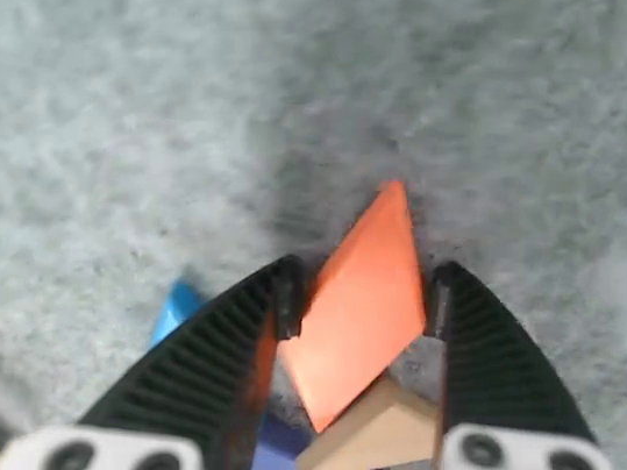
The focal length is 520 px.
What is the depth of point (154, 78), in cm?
9.5
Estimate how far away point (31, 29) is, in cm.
9.1
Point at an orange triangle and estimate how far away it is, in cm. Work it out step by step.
Position in the image: (364, 313)
Opposite edges: (318, 276), (409, 344)
Size in pixels = √((409 − 318)² + (344 − 276)²) = 114 px
True size ≈ 2.5 cm
Distance from the camera = focal length × true size / size in pixels = 520 × 2.5 / 114 = 11.4 cm
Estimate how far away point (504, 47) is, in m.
0.090
